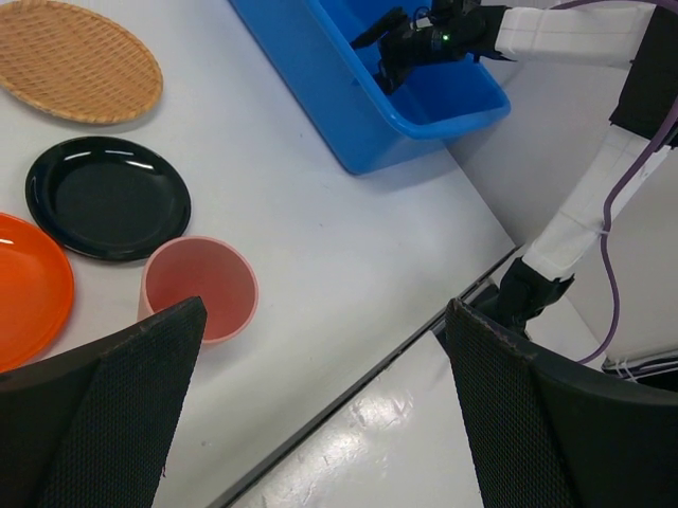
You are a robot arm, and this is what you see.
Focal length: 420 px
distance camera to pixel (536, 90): 74.3 centimetres
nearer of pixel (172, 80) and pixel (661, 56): pixel (661, 56)
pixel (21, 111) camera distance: 42.2 centimetres
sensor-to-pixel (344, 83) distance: 57.2 centimetres
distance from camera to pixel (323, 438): 43.4 centimetres
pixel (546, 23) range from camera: 49.3 centimetres
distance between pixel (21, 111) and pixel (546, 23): 59.2 centimetres
